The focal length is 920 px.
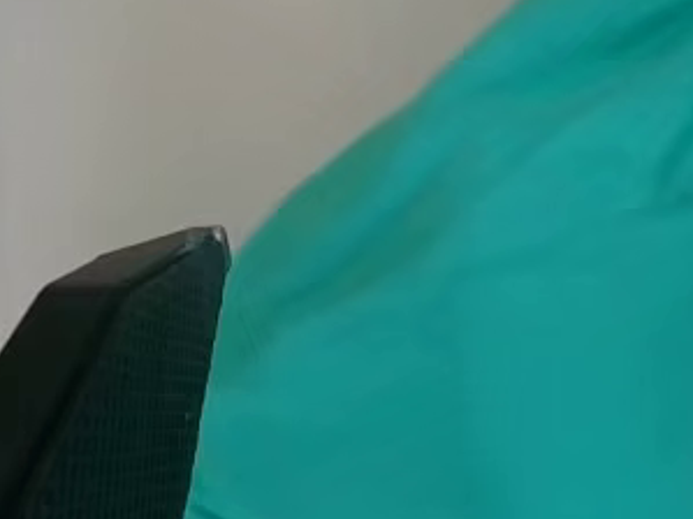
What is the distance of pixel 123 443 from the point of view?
0.077 metres

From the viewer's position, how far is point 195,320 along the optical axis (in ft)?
0.320

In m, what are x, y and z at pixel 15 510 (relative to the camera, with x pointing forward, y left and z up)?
(0.064, 0.021, -0.016)

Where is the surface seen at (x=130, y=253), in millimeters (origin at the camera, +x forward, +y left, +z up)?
(96, 21, 1)

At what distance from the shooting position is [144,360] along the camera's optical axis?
0.270ft

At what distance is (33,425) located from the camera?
0.226ft

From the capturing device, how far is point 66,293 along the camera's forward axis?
0.269 ft

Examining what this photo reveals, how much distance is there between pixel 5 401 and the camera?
0.072 m

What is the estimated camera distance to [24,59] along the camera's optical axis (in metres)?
0.339

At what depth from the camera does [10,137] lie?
32.6 cm

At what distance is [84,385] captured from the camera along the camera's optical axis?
2.84 inches
